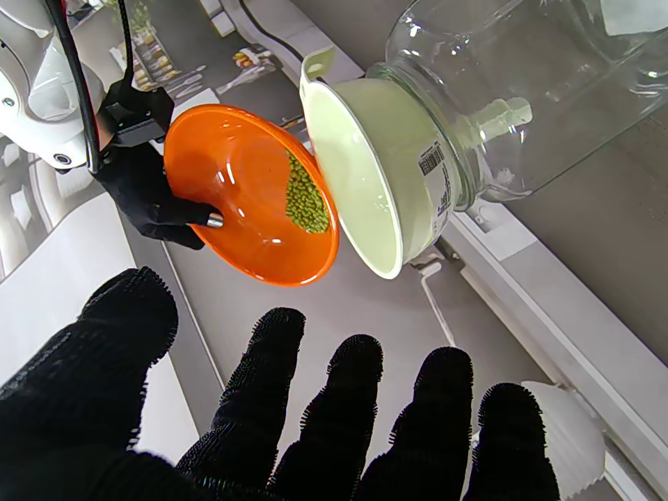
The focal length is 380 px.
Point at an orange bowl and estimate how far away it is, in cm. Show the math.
Pixel: (228, 147)
Edge pixels: (204, 105), (304, 284)
Apparent span = √((304 - 204)² + (284 - 105)²) = 205 px
True span ≈ 16.6 cm
Distance from the camera = focal length × true span / apparent span = 380 × 16.6 / 205 = 30.8 cm
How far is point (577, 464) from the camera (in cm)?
37.4
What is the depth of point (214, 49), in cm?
75.8
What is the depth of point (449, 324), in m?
0.461
